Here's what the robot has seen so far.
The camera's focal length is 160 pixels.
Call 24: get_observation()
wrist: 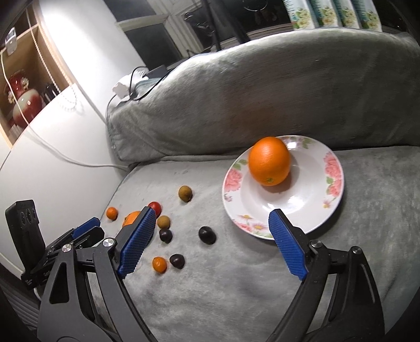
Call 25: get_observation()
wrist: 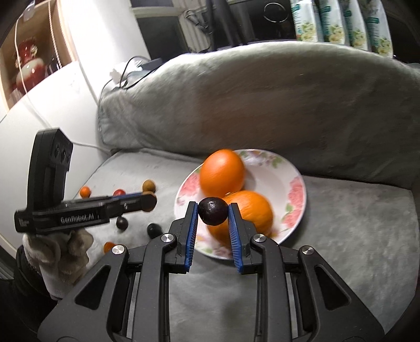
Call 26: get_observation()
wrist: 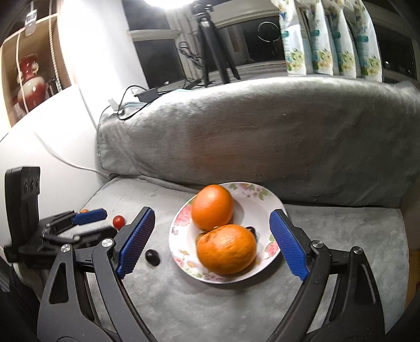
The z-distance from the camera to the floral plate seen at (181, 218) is twenty-six centimetres.
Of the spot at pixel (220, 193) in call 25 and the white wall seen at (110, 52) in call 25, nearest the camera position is the spot at pixel (220, 193) in call 25.
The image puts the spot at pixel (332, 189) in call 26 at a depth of twenty centimetres.
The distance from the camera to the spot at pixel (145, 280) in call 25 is five centimetres.
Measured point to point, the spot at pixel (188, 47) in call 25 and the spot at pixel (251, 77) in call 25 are ninety-four centimetres apart.
